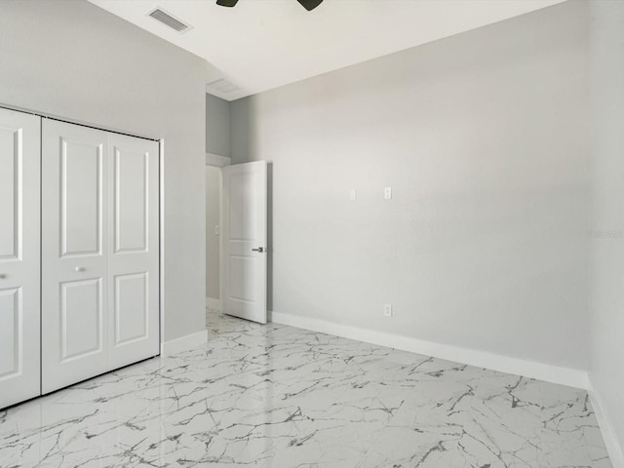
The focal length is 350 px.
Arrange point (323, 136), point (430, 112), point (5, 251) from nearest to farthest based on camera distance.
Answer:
point (5, 251) → point (430, 112) → point (323, 136)

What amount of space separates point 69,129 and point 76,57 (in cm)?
54

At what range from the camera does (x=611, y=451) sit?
1.81 meters

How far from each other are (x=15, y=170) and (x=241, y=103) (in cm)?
285

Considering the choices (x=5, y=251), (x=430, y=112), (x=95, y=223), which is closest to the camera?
(x=5, y=251)

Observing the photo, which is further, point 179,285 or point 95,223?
point 179,285

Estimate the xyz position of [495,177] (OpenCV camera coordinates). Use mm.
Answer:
(1540, -470, 2912)

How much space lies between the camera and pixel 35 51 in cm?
236

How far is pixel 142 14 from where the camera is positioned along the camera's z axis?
2773 millimetres

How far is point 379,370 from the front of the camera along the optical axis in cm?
292

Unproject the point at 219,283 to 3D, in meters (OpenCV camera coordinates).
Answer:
(-1.35, 0.72, 5.08)

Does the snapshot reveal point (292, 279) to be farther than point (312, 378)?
Yes

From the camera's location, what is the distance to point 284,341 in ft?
11.9

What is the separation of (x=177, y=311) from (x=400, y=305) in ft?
7.05

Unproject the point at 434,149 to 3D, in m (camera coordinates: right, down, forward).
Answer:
(1.13, -0.78, 3.20)

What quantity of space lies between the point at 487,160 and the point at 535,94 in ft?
1.94

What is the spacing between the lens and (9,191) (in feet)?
7.40

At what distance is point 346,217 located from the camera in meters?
3.75

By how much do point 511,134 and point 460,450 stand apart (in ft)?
7.75

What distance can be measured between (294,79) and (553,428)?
393 centimetres

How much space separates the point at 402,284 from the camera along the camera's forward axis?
3.39 metres

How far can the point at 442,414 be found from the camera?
7.26ft
